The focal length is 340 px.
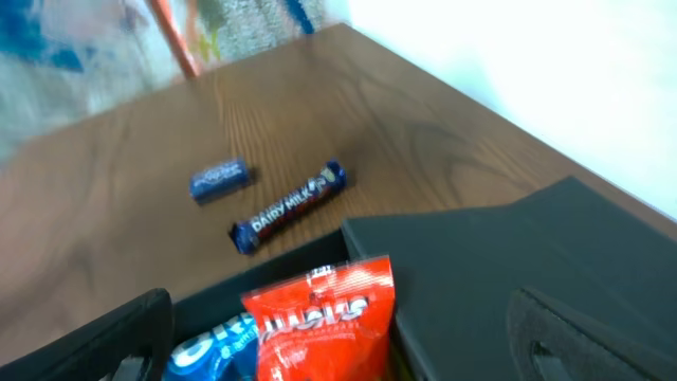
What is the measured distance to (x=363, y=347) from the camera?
7.40 inches

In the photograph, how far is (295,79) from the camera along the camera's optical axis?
669mm

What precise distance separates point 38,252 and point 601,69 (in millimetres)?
701

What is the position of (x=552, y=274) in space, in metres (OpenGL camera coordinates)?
(0.165, -0.065, -0.259)

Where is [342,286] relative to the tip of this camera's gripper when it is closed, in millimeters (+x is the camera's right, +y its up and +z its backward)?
(5, -26, -120)

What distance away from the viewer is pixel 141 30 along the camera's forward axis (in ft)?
2.503

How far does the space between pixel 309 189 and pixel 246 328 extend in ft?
0.543

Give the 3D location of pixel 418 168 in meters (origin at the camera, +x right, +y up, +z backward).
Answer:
(0.098, 0.024, -0.406)

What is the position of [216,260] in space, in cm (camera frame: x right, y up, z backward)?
(-12.9, -7.8, -37.3)

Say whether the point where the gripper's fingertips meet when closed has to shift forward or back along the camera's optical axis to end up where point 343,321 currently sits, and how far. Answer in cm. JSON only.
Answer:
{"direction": "forward", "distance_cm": 10.6}

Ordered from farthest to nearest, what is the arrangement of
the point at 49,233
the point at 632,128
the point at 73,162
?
the point at 73,162
the point at 49,233
the point at 632,128

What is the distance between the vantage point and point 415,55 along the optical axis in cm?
64.8

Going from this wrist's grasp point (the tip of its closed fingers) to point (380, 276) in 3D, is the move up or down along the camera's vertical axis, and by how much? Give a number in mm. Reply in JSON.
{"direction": "down", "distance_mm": 19}

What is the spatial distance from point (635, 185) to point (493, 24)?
0.253 meters

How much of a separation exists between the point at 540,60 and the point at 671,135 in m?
0.152

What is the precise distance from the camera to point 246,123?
584mm

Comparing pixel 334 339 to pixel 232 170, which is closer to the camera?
pixel 334 339

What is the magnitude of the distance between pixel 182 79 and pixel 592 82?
0.803 meters

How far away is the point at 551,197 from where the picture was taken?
0.331m

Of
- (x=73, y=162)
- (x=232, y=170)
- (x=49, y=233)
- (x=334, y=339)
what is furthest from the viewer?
(x=73, y=162)

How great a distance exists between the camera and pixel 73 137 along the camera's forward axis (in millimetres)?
717

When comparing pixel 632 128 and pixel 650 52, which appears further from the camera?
pixel 632 128

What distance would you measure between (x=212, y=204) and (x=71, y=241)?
201 mm

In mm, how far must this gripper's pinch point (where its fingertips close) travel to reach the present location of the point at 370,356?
109

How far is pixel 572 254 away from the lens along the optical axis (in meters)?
0.283

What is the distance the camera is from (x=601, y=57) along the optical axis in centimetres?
33.1
